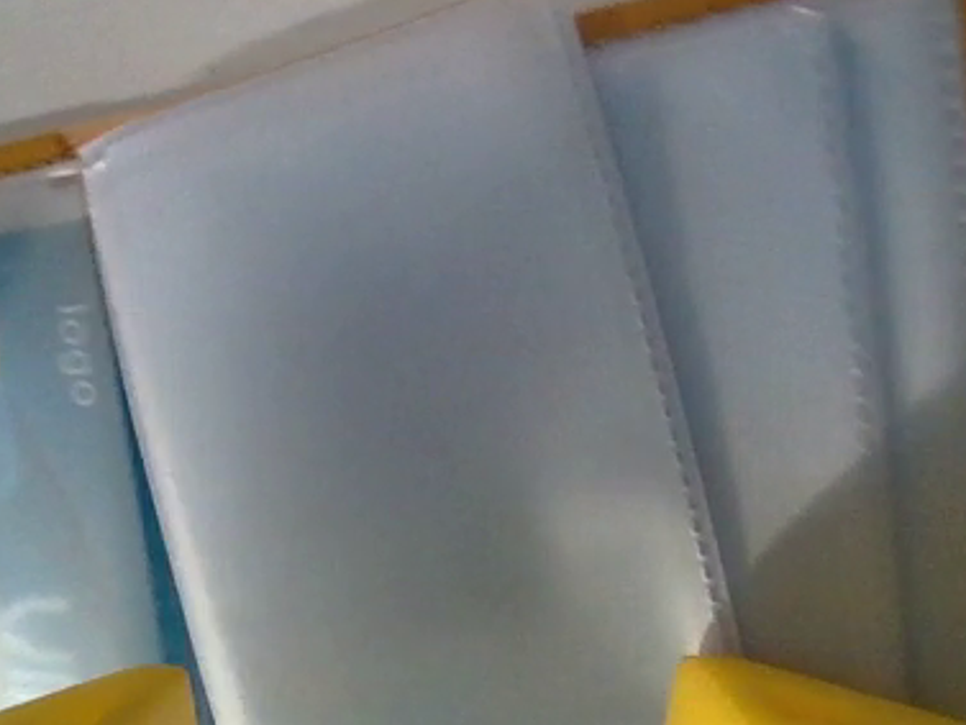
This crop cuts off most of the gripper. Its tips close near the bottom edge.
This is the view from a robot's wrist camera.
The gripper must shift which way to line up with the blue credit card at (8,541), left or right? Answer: Hmm, left.
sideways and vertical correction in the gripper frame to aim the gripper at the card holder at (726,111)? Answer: Move 2.4 centimetres to the right and 5.3 centimetres up.
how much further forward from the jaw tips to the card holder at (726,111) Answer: 1.5 centimetres more.
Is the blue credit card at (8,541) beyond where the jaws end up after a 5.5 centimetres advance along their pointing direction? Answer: No.
